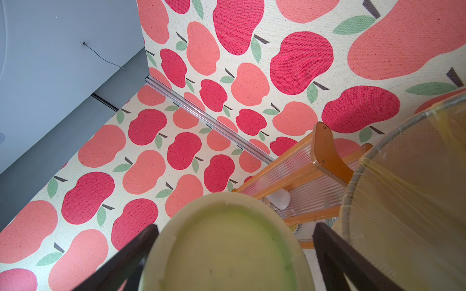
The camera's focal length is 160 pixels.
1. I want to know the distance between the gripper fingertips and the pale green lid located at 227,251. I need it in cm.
1.3cm
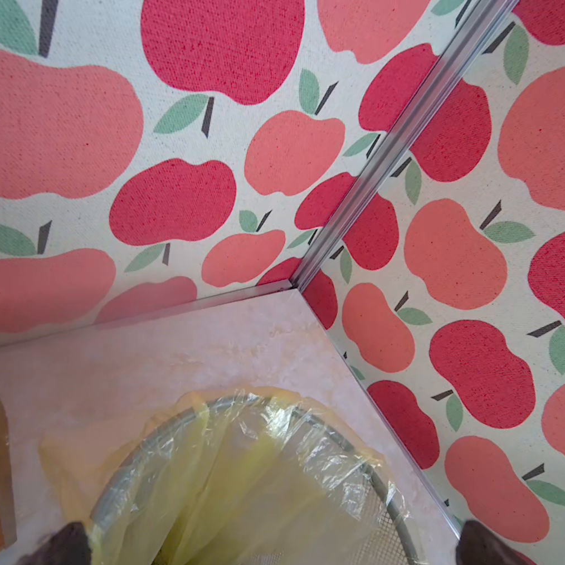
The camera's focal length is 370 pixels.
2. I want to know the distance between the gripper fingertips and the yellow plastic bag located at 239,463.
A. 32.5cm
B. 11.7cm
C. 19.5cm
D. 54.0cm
C
